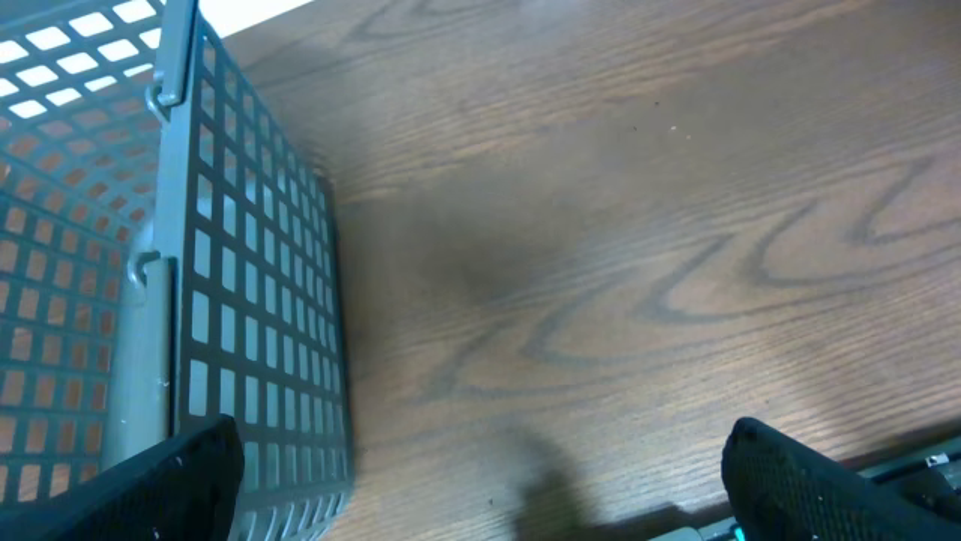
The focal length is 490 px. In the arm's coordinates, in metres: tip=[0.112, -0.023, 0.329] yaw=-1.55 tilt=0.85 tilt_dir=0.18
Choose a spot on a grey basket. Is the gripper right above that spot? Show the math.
Grey basket: pixel (171, 329)
Spot straight below the gripper: (552, 463)
Offset right in the image ≈ -0.141 m
Offset up in the image ≈ 0.047 m
Image right, in the arm's axes = (cos(yaw), sin(yaw)) = (cos(-1.55), sin(-1.55)) = (0.021, -1.000)
Image up, in the arm's axes = (-sin(yaw), cos(yaw)) = (1.000, 0.021)
Move = offset right × image right + offset up × image up = -0.141 × (0.021, -1.000) + 0.047 × (1.000, 0.021) = (0.044, 0.142) m
Target = tip + move = (0.112, -0.023) + (0.044, 0.142) = (0.156, 0.119) m
Length of the move = √(0.044² + 0.142²) = 0.149 m
Lined up (within 0.02 m)? 0.149 ≥ 0.02, so no
